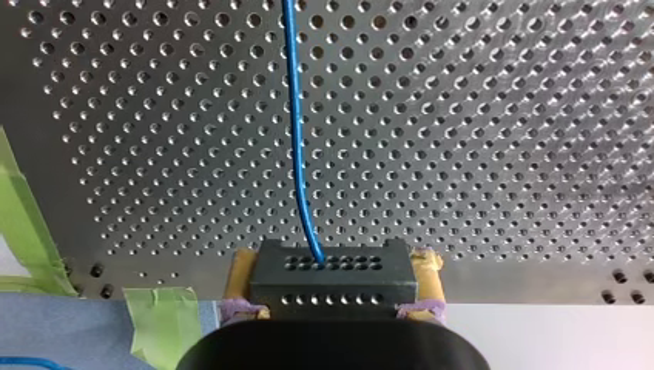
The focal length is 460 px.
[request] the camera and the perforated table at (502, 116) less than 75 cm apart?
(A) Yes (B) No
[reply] (A) Yes
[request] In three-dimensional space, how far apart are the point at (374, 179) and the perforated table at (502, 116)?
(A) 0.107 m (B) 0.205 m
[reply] (A) 0.107 m
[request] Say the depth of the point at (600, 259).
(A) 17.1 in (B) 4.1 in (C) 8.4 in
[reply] (A) 17.1 in
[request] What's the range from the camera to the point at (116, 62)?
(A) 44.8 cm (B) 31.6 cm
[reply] (B) 31.6 cm
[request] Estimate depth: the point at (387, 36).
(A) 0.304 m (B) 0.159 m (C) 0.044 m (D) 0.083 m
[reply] (A) 0.304 m
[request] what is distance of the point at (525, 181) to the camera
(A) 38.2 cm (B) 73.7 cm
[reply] (A) 38.2 cm
